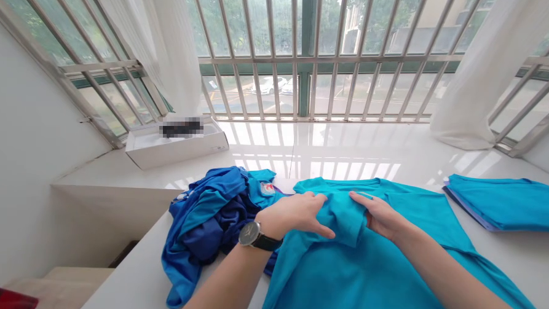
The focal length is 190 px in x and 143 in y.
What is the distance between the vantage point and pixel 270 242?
0.876 feet

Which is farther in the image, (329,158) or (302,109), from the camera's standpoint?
(329,158)

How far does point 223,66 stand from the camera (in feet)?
3.215

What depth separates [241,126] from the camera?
1.247m

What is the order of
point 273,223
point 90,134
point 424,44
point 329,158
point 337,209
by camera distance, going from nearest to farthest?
point 273,223
point 337,209
point 424,44
point 90,134
point 329,158

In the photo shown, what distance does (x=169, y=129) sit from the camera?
97.4 cm

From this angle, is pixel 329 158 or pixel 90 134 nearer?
pixel 90 134

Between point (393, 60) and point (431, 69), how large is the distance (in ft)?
0.642

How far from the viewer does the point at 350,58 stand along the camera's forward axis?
848 millimetres

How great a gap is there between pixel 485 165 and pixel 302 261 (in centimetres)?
101.9

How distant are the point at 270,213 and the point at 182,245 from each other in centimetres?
19.3

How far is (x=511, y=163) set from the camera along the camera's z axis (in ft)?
2.276

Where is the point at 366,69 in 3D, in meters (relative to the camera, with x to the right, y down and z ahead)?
(0.446, -0.543, 0.864)

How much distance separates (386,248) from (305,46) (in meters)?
1.061

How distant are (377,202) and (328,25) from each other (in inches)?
38.88

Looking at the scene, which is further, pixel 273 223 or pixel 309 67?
pixel 309 67

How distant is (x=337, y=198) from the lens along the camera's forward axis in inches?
15.62

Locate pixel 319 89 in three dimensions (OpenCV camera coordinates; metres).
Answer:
(0.249, -0.469, 0.998)

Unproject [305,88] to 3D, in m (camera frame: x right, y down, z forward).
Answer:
(0.171, -0.482, 1.016)

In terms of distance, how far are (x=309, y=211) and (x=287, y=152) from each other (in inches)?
43.49

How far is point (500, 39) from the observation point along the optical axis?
58.6cm

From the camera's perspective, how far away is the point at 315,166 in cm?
146.4

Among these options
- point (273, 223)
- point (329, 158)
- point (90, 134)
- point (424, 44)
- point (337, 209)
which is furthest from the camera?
point (329, 158)
